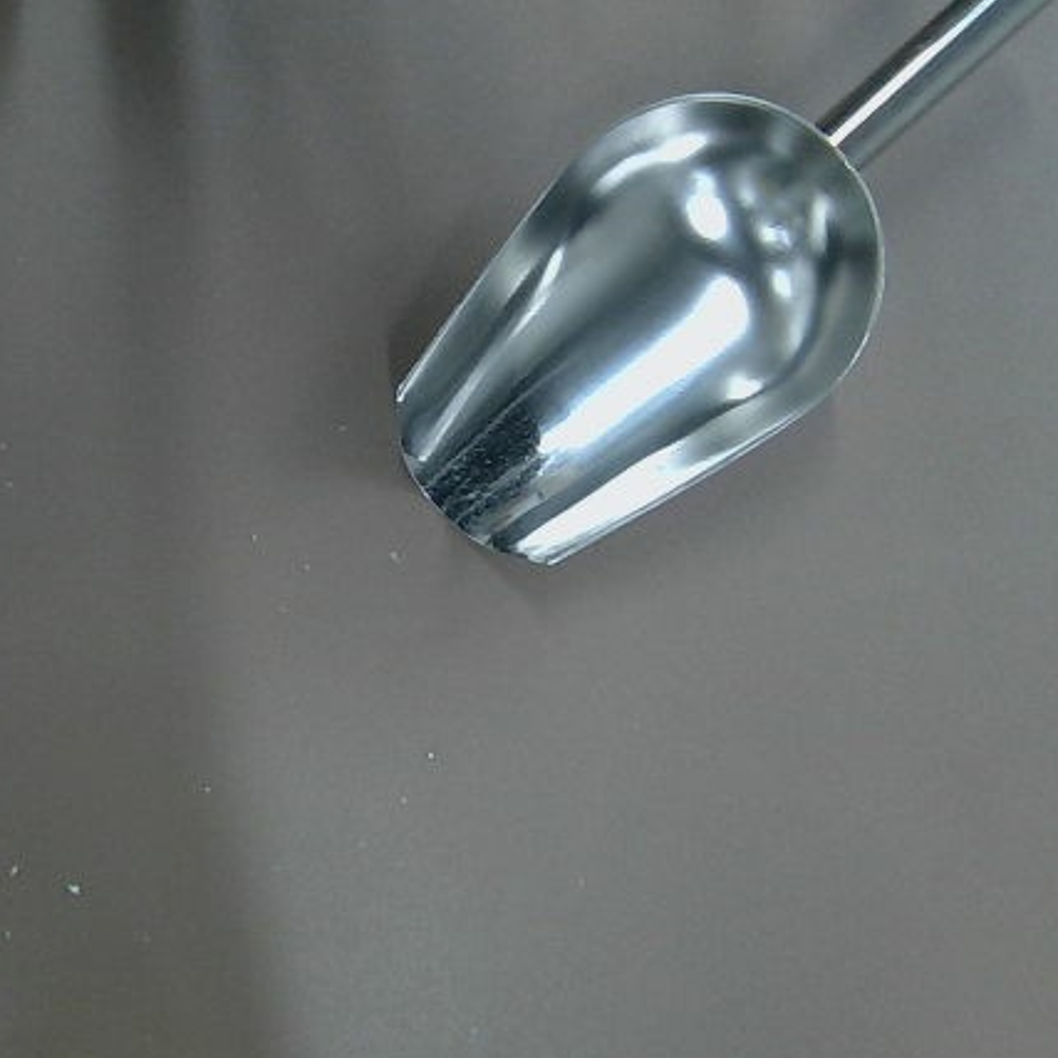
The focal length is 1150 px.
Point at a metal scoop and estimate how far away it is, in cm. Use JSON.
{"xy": [685, 293], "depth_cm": 33.0}
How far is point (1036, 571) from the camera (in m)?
0.357
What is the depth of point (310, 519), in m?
0.355
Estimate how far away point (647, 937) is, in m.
0.355
